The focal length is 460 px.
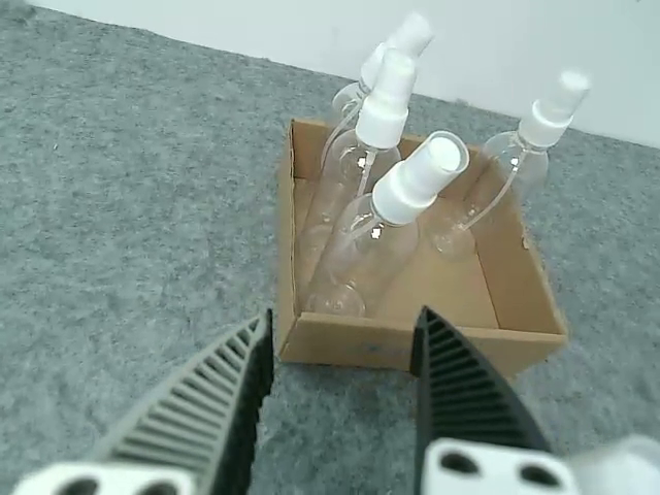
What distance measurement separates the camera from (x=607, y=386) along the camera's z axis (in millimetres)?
346

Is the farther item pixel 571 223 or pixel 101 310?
pixel 571 223

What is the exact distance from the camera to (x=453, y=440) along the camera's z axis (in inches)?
3.24

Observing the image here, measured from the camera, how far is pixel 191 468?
0.08 meters

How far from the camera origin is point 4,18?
1.330 feet

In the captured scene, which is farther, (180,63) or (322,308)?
(180,63)

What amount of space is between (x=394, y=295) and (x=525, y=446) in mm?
271

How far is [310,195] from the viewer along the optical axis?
38.2 centimetres

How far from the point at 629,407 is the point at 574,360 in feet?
0.16

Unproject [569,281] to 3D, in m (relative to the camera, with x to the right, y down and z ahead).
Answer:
(0.200, 0.025, 0.388)

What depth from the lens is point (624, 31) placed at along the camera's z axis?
0.47m

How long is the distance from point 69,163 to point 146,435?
0.31 meters

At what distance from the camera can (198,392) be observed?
0.10m

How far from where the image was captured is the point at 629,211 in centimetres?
45.0

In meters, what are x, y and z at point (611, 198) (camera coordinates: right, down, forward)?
(0.275, -0.051, 0.455)

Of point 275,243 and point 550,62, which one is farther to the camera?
point 550,62

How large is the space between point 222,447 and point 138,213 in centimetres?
27.3

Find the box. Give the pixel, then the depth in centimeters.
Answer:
(388, 342), 27.6 centimeters
